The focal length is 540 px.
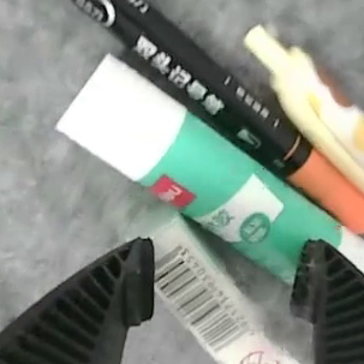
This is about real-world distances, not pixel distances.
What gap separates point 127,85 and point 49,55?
0.023 m

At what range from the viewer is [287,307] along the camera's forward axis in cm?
14.9

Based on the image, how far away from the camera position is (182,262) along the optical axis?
130 millimetres

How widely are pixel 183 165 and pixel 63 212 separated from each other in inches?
1.42

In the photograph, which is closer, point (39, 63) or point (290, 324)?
point (39, 63)

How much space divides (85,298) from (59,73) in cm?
5.4

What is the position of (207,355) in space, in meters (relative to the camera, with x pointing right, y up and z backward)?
(0.007, -0.047, -0.150)

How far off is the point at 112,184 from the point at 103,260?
0.086ft

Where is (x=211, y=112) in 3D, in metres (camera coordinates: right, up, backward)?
(0.007, 0.017, -0.128)

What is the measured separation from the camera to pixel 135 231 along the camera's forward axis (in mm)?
139

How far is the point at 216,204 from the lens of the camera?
0.124 meters

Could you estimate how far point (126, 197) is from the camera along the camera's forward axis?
0.451 feet

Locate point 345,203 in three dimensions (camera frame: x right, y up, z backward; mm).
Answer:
(41, -5, -134)

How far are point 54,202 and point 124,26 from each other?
0.047 m

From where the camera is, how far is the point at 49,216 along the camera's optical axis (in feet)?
0.448

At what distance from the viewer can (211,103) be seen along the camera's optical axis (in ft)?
0.416

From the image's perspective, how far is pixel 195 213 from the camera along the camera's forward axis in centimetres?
12.6

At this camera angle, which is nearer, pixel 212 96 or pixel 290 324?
pixel 212 96

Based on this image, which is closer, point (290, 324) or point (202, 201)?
point (202, 201)

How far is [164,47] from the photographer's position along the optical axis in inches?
4.79
